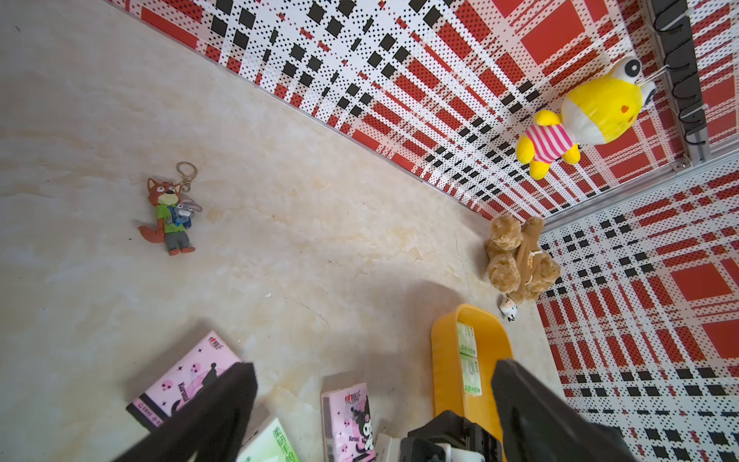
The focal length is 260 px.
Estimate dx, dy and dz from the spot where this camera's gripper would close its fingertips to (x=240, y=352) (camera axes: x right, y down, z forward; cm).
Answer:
(-14.1, 7.3, 18.0)

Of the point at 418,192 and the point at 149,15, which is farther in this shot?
the point at 418,192

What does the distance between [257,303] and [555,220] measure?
93.2cm

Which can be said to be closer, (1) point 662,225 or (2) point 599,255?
(1) point 662,225

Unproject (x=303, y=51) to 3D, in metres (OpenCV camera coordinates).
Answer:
(-0.116, -0.276, 0.433)

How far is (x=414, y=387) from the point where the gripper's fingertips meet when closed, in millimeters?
355

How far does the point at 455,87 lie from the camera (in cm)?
49.7

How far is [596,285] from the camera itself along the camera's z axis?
0.75 meters

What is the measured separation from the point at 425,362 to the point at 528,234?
447 mm

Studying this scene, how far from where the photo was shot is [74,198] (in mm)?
240

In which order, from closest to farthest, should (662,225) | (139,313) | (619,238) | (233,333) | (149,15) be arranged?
(139,313)
(233,333)
(149,15)
(662,225)
(619,238)

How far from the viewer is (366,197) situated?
50.0 centimetres

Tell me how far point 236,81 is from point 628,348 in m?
1.04

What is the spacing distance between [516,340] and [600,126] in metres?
0.47

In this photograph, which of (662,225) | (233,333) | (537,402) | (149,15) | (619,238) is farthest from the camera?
(619,238)

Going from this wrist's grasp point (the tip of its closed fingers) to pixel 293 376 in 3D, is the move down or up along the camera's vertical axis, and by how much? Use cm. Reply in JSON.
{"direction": "down", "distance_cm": 11.0}

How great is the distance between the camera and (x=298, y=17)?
391 mm

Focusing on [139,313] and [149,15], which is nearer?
[139,313]

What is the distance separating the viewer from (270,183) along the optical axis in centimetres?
37.9

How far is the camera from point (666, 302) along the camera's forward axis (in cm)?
63.5

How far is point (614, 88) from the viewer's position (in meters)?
0.42

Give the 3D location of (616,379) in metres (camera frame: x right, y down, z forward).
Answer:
(0.628, 0.367, 0.669)

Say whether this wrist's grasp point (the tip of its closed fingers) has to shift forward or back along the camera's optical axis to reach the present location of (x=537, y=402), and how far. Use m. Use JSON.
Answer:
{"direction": "back", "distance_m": 0.022}

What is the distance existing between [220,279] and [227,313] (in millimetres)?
36

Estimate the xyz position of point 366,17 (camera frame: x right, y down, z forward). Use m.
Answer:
(-0.011, -0.300, 0.394)

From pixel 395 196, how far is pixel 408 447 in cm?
41.6

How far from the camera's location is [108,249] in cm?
24.1
